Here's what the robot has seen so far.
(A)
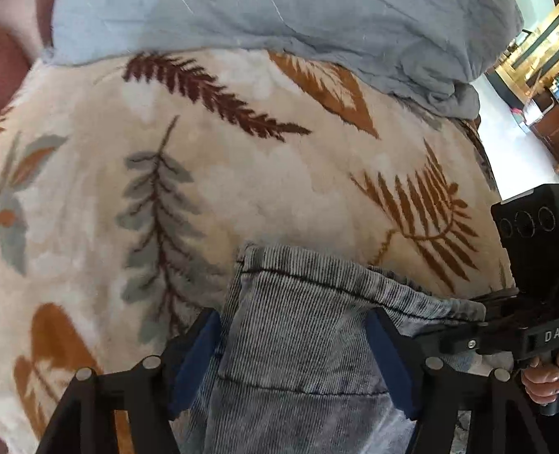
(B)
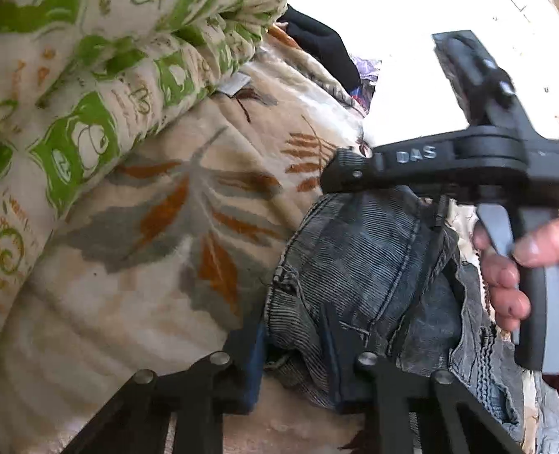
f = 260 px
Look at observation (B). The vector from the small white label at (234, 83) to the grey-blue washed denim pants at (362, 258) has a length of 0.249m.
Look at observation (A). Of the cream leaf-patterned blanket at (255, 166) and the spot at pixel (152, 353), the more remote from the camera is the cream leaf-patterned blanket at (255, 166).
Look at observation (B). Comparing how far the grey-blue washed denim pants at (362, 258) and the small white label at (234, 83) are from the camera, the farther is the small white label.
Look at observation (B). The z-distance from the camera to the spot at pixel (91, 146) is 0.077m.
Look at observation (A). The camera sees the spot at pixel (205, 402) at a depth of 0.100m.
